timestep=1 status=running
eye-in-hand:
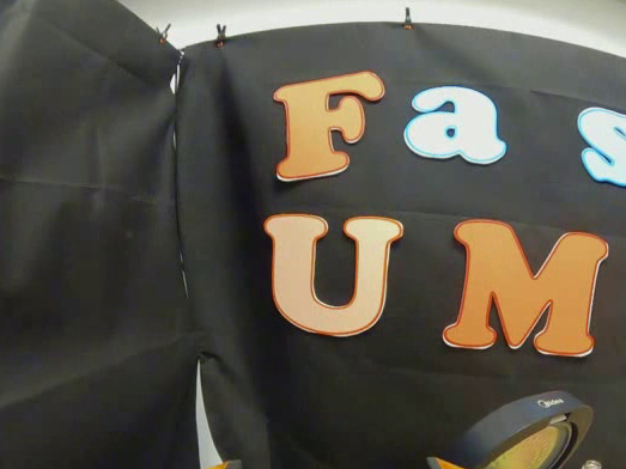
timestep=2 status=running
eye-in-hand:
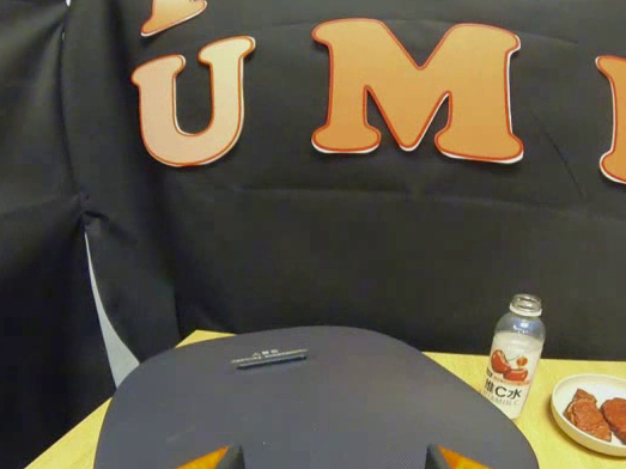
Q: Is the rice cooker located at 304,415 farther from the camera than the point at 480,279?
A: no
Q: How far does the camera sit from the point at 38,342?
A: 0.721 m
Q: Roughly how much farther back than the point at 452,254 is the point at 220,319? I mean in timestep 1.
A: 0.194 m
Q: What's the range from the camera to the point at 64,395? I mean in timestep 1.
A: 0.527 m
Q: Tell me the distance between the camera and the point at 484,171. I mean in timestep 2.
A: 0.602 m
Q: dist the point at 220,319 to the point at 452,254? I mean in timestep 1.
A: 0.627 m
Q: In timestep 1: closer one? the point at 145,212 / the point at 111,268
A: the point at 111,268
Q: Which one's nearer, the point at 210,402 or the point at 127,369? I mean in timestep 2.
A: the point at 210,402
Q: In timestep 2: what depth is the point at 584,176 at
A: 0.548 m
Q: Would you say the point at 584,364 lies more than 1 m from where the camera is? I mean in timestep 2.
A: no
